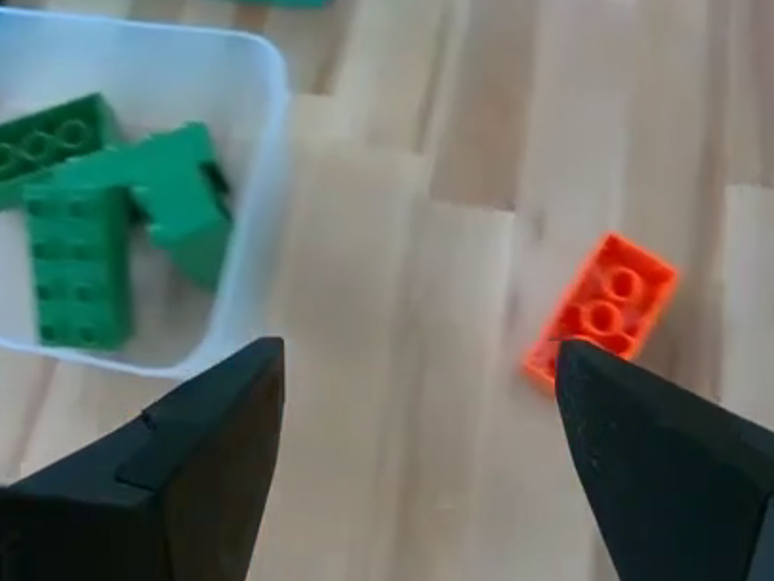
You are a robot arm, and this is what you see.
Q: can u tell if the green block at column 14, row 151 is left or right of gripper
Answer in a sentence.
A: That's left.
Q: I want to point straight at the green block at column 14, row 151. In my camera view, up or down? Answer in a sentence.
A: Shift up, then it points at the green block at column 14, row 151.
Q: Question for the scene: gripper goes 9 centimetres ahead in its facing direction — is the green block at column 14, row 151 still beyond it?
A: yes
